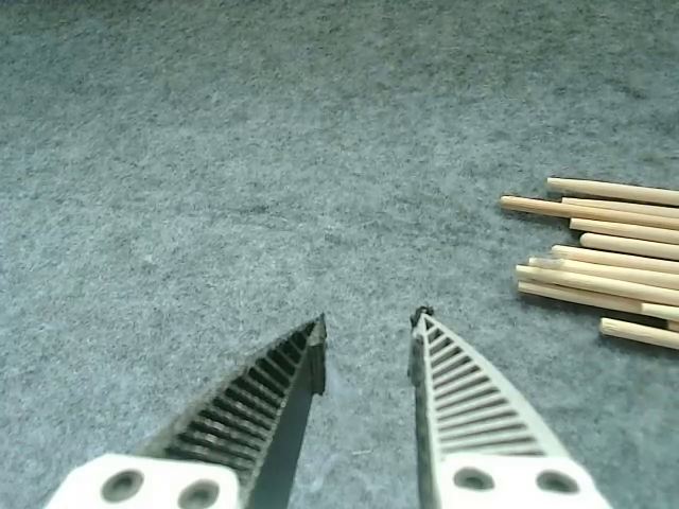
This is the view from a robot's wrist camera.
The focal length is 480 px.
Input: Estimate, in the real 3D scene, the distance from the loose chopsticks @ x=604, y=266 to the grey carpet @ x=212, y=159.
Output: 18.8 cm.
Input: Need the closer of point x=664, y=294 and the grey carpet @ x=212, y=159 to the camera.
Output: Point x=664, y=294.
Input: what depth is the loose chopsticks @ x=604, y=266 at
Output: 17.4 cm.
Input: How far does the camera sit from point x=634, y=472?
Output: 14.7 cm.
Input: dist point x=395, y=384 to point x=634, y=472?
Output: 7.8 cm.
Input: More than 20 cm between the camera and point x=480, y=439? Reply YES or NO.
Output: NO.
